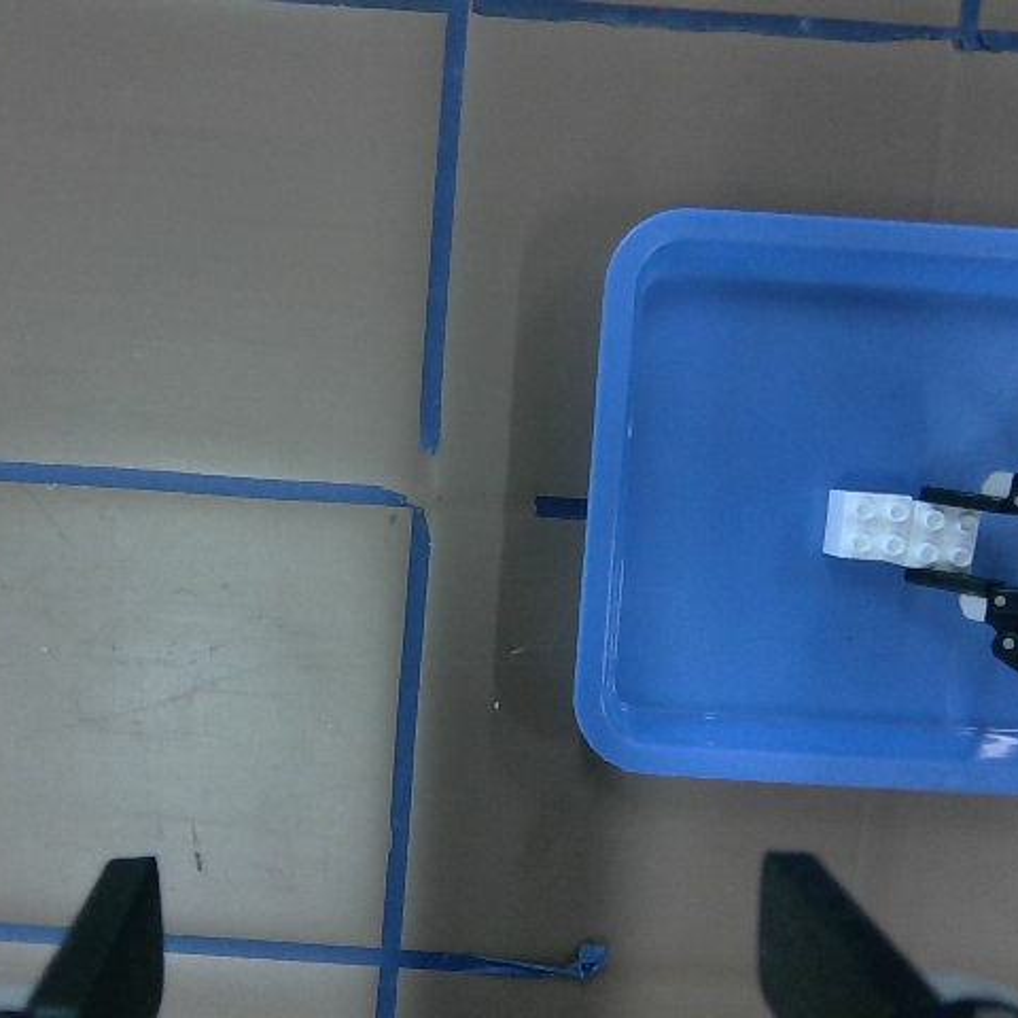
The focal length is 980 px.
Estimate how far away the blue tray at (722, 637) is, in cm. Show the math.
Actual span ≈ 26.5 cm
Edges: (815, 783), (849, 219)
Span in pixels = √((849 − 815)² + (783 − 219)²) = 565 px
Depth = focal length × actual span / span in pixels = 980 × 26.5 / 565 = 46.0 cm
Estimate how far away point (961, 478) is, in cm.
49.1
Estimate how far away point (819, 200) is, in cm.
48.2
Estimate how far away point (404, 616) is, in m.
0.499
